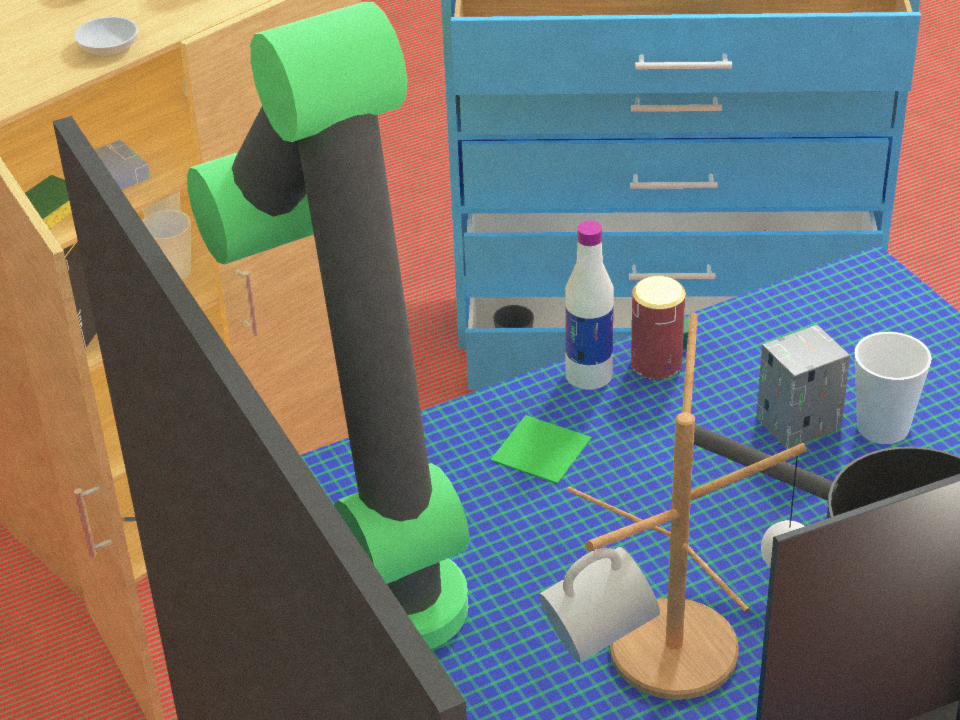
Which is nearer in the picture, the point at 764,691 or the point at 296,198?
the point at 764,691

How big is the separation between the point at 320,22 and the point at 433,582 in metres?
0.649

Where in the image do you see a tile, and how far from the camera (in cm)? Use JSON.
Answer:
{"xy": [541, 449], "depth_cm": 228.7}

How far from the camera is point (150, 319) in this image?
1.760 meters

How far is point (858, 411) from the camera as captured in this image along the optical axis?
7.467 ft

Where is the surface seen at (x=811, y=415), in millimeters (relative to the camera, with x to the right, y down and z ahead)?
(402, 67, 2258)

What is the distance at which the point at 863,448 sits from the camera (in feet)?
7.459

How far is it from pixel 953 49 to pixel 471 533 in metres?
2.676

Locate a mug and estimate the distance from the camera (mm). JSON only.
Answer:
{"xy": [599, 602], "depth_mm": 1811}

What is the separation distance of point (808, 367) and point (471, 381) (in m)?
1.324

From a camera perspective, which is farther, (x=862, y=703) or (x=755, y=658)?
(x=755, y=658)

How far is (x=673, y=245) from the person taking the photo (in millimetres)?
3351

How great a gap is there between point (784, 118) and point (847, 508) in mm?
1265

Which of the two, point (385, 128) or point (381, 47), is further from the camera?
point (385, 128)

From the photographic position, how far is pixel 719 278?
3.394 m

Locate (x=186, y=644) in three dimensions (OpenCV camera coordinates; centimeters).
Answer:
(-34.7, 33.6, 220.3)

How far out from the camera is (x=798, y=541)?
1.583 metres

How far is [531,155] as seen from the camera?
3.307 metres

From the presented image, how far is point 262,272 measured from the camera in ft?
9.839
